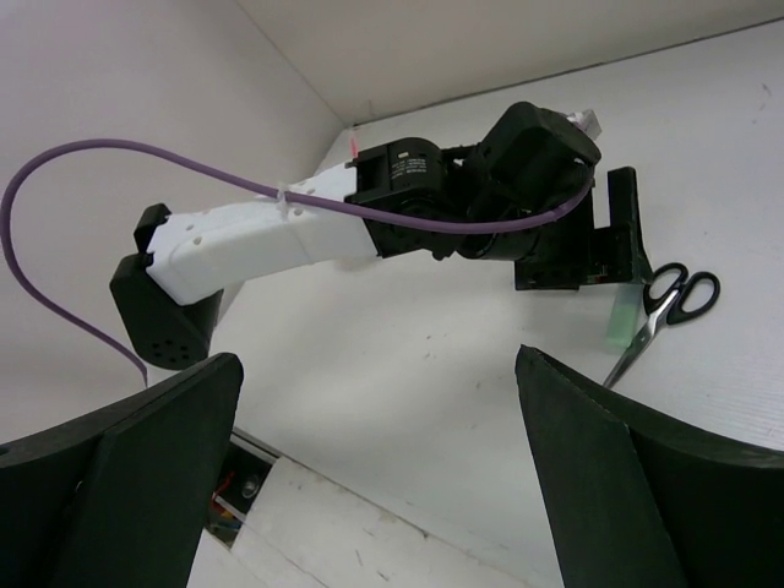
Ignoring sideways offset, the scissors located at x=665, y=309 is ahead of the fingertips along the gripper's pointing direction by 20.1 cm.
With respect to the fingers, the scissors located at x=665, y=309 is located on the right.
